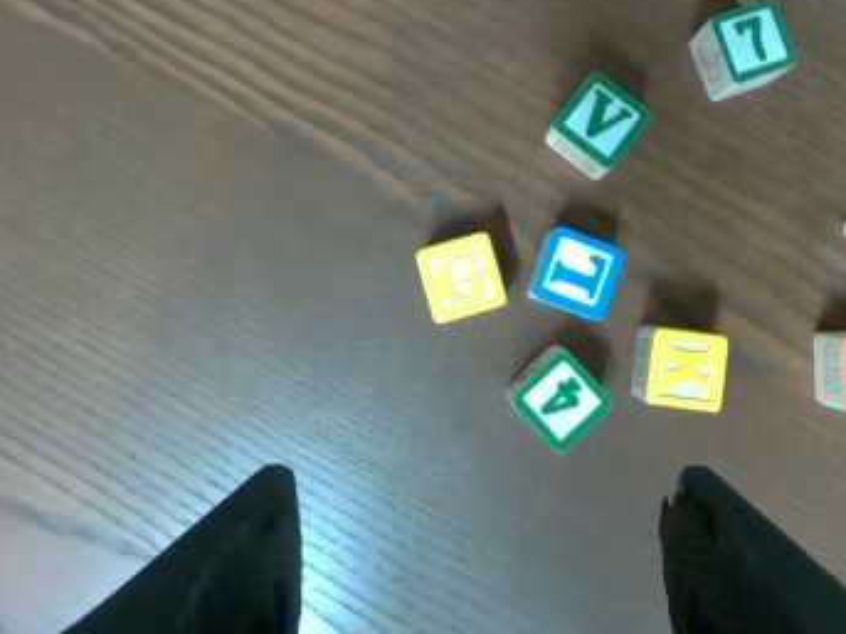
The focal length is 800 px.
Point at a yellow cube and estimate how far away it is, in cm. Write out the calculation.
Position in the image: (457, 265)
Opposite edges: (424, 288), (497, 268)
Size in the image = sqrt((497 - 424)**2 + (288 - 268)**2) = 76 px
Physical size ~ 3.0 cm
Distance = focal length * physical size / size in the image = 800 * 3.0 / 76 = 31.6 cm
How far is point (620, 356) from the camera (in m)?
0.35
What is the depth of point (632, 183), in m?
0.35
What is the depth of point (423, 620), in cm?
33.6
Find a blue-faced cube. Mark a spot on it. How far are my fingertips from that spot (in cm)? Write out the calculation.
Where the fingertips would meet: at (468, 513), depth ~ 9.5 cm
Blue-faced cube: at (583, 262), depth ~ 32.0 cm
Forward = object depth - fingertip depth = 32.0 - 9.5 = 22.5 cm
Right of the fingertips ~ 4.3 cm
Down from the fingertips ~ -2.1 cm
Distance = sqrt(forward**2 + right**2 + down**2) = sqrt(22.5**2 + 4.3**2 + (-2.1)**2) = 23.0 cm
